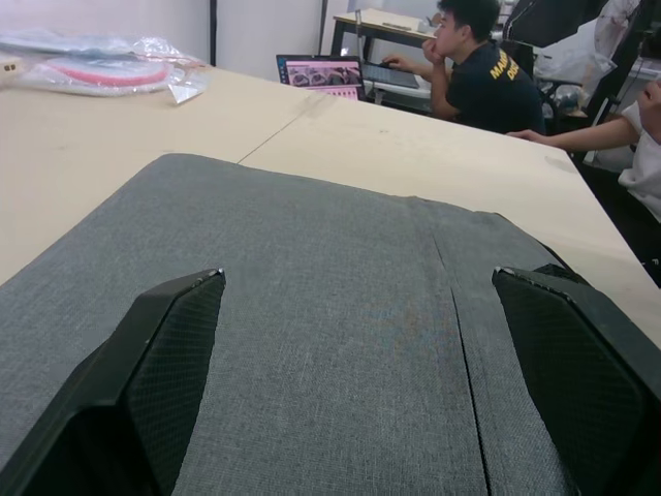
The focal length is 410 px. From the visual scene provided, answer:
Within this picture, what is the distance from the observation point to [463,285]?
0.22 metres

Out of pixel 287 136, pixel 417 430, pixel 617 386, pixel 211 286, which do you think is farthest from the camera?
pixel 287 136

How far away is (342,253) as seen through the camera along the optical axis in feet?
0.77

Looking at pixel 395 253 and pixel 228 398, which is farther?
pixel 395 253

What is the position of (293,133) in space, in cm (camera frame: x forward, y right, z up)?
(53.0, -4.6, 15.2)

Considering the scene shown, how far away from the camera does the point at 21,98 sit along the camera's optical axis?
48.3 centimetres

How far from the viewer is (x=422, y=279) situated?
221 millimetres

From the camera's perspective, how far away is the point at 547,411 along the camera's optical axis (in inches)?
3.12

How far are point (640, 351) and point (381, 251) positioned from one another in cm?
18.0

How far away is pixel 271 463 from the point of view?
13.2 cm

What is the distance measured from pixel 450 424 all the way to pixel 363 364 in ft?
0.13

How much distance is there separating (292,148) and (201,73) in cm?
32.8

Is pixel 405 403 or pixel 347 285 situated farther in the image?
pixel 347 285

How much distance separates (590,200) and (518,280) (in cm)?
50.1

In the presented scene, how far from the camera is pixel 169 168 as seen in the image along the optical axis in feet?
0.99

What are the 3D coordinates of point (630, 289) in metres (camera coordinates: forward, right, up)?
(0.344, 0.261, -0.034)

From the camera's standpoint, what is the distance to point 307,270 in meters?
0.22
